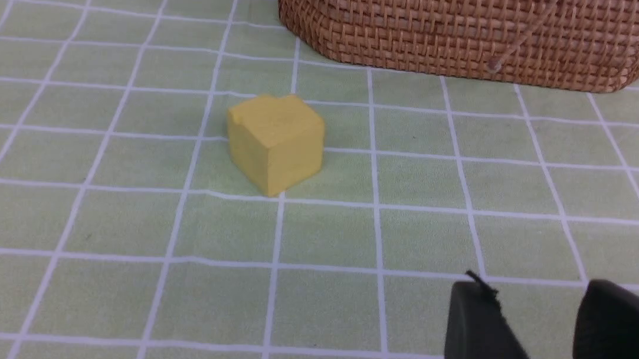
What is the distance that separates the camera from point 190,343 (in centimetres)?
20.9

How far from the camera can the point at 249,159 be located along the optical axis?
0.26 meters

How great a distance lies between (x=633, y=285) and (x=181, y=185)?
218 mm

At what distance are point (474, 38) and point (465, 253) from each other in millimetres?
142

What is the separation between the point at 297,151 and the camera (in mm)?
252

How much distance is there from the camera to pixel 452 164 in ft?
0.95

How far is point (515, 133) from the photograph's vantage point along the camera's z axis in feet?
1.02

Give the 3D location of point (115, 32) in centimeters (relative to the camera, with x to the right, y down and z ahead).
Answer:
(-13.1, -9.5, 34.9)

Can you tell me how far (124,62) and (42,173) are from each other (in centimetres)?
9.6

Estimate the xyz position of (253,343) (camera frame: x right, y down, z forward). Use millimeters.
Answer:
(-26, 65, 211)

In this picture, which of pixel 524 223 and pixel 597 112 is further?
pixel 597 112

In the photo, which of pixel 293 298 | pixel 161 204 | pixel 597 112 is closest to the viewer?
pixel 293 298

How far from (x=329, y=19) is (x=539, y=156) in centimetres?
14.8

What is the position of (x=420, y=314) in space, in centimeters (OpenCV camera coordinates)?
(4.3, 5.7, 22.5)

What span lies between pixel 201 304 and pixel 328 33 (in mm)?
190

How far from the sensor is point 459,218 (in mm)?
263

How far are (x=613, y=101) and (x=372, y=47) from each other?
0.16 meters

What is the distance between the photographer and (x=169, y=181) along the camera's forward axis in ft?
0.87

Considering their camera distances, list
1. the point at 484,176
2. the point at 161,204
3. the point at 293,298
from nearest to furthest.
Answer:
the point at 293,298 < the point at 161,204 < the point at 484,176

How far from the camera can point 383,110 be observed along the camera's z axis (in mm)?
317

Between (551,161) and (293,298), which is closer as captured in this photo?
(293,298)

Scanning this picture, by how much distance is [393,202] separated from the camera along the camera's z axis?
0.27 m

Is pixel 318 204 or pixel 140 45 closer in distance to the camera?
pixel 318 204
